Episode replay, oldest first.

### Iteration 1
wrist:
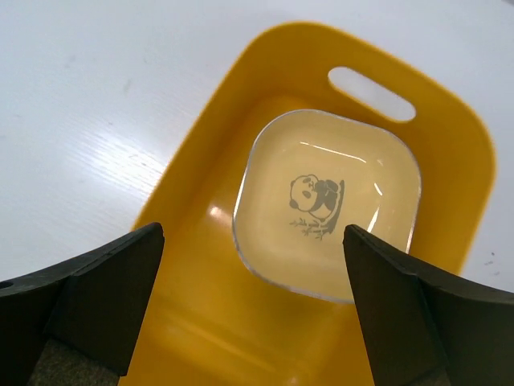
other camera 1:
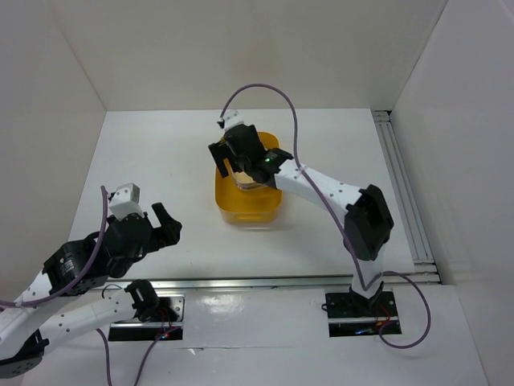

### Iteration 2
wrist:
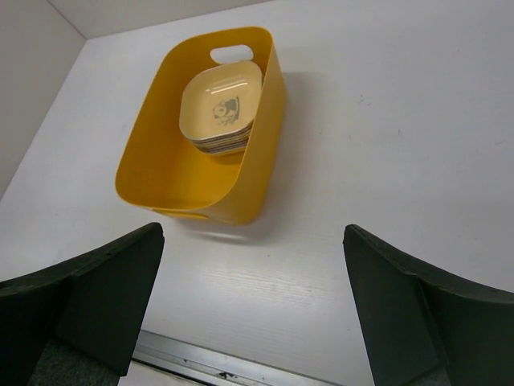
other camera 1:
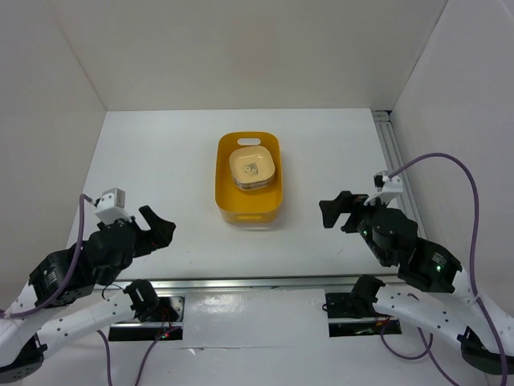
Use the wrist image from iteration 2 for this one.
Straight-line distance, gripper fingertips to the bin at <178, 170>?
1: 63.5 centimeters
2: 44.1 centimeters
2
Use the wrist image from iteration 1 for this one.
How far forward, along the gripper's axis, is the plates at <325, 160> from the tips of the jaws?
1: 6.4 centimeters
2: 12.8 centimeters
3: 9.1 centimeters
2
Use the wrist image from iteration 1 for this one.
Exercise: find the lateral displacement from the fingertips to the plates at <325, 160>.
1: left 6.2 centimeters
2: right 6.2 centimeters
2
